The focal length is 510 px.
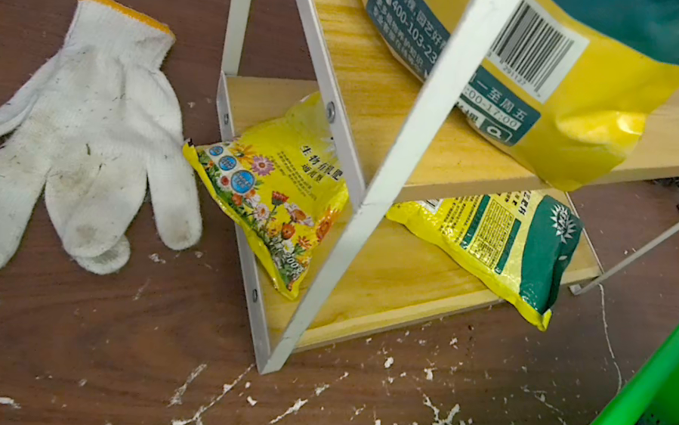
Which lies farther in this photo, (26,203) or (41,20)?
(41,20)

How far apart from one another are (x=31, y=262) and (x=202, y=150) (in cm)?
10.9

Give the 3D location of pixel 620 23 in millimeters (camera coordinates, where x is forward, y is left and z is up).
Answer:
(121, -75, 47)

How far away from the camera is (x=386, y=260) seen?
0.36 metres

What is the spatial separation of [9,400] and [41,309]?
0.04 m

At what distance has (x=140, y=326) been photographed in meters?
0.34

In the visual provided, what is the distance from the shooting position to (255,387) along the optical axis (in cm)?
34.0

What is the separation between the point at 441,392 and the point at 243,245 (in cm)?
16.9

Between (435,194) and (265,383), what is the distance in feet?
0.66

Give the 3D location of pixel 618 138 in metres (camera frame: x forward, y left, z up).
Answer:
(0.153, -0.093, 0.023)

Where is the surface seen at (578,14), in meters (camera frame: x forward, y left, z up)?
(0.125, -0.065, 0.050)

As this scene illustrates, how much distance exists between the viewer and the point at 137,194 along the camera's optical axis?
364 millimetres

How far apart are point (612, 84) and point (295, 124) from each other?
25.4cm

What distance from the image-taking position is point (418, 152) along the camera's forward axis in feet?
0.50

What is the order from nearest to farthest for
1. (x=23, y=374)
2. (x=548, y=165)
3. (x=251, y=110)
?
(x=548, y=165) → (x=23, y=374) → (x=251, y=110)

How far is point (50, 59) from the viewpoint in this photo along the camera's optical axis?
0.40m

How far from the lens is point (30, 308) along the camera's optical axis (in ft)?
1.08

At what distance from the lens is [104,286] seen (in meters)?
0.34

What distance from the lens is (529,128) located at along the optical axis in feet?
0.54

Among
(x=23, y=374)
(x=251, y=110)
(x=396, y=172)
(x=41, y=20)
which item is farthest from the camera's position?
(x=41, y=20)

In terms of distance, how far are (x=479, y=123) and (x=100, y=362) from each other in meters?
0.26

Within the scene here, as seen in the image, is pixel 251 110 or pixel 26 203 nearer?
pixel 26 203

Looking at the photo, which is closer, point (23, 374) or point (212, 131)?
point (23, 374)
